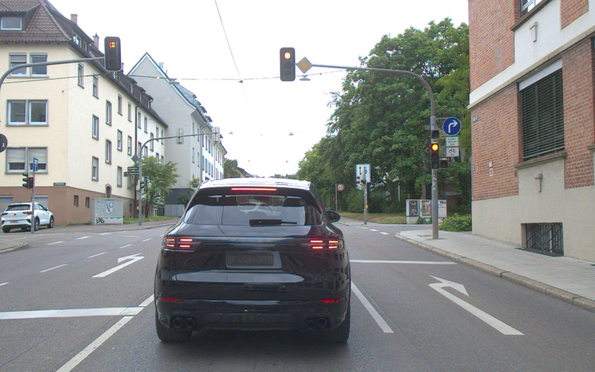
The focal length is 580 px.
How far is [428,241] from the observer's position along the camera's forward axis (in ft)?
61.2

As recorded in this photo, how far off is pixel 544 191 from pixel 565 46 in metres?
3.40

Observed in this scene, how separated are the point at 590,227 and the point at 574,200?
84 cm

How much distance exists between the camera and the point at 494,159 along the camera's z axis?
18021 millimetres

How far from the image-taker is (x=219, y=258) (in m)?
5.33

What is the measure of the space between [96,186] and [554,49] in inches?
1393

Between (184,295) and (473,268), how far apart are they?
9.00 m

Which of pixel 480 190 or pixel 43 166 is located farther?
pixel 43 166

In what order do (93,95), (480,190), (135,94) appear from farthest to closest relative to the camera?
(135,94) → (93,95) → (480,190)

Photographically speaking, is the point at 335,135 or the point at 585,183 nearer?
the point at 585,183

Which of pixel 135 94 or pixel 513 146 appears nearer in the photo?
pixel 513 146

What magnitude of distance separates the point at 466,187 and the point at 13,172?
32589 millimetres

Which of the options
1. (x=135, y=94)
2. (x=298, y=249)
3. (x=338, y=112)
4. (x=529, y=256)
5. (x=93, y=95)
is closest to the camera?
(x=298, y=249)

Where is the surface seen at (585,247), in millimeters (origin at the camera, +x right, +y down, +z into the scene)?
(6244, 1261, 12614)

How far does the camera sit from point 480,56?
63.2ft

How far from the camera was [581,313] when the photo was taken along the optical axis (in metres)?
7.92

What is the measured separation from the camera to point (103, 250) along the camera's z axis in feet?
57.8

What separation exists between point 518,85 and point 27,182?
102 ft

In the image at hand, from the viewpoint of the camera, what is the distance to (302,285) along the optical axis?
532 centimetres

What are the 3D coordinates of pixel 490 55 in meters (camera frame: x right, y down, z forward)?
(6.07, -3.91, 18.39)

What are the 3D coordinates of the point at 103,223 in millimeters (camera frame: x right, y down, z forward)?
(-12636, 2344, 37889)

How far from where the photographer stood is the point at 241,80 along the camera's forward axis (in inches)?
1100

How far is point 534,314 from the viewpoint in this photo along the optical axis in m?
7.75
